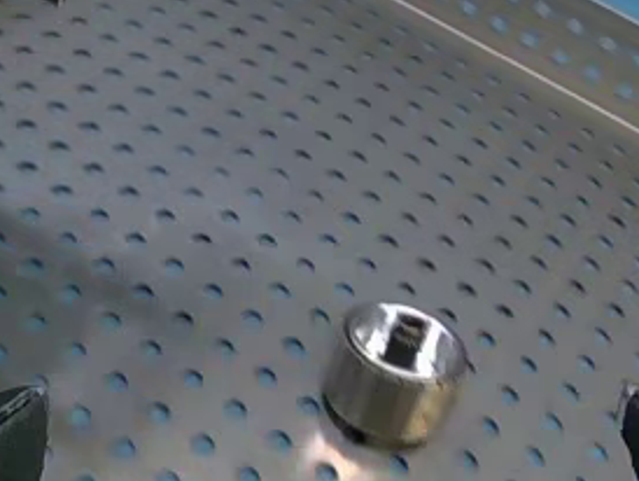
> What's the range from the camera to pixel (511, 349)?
12 inches
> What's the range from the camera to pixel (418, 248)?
13 inches
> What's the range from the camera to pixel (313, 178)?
13 inches
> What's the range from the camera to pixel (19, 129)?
12 inches
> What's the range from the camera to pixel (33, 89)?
13 inches
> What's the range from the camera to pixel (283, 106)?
14 inches
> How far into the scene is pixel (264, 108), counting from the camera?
14 inches
